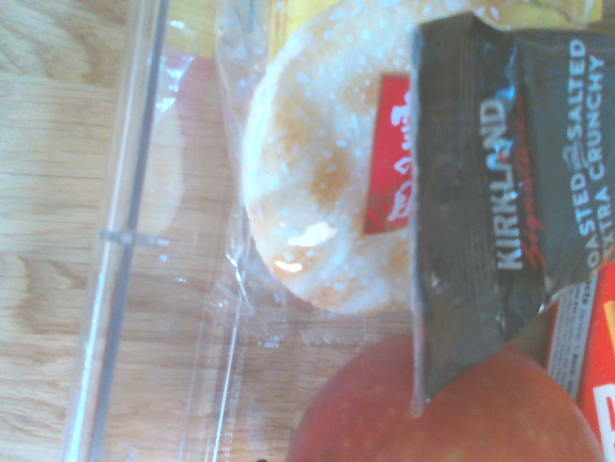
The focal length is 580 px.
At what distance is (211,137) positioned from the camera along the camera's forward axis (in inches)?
7.08

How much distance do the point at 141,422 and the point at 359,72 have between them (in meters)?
0.126

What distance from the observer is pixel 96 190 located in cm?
17.5

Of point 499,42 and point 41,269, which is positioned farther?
point 41,269

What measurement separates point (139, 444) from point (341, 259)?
0.317 ft

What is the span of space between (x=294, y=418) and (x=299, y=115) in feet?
0.341

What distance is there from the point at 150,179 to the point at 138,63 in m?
0.035

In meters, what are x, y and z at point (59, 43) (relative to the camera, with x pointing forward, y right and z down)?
(0.176, -0.074, -0.056)

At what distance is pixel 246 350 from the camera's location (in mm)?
184

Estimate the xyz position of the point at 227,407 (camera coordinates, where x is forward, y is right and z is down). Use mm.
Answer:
(183, -25, 55)

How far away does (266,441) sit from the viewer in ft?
0.604

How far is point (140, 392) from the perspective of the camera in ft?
0.600

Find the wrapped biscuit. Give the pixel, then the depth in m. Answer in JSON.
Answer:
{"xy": [307, 231], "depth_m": 0.129}

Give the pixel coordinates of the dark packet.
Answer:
(501, 192)

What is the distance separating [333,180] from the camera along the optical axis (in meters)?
0.125

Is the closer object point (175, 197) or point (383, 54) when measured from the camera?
point (383, 54)

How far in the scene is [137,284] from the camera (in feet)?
0.597

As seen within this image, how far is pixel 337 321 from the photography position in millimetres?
183
